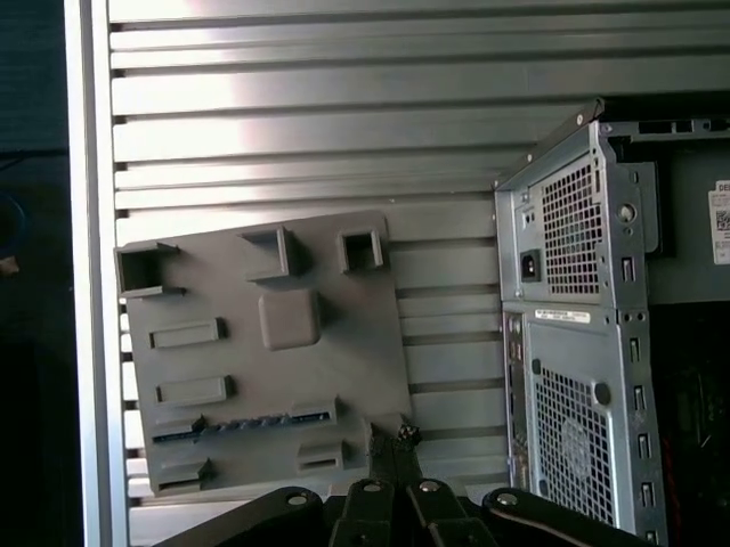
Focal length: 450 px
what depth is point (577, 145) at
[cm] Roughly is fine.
25cm.
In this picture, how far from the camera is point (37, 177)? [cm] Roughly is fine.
117cm.
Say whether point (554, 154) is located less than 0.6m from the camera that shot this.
Yes.
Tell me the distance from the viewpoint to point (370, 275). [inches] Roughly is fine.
15in.
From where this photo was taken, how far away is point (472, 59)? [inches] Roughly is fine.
15in.
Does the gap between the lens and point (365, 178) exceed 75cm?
No.
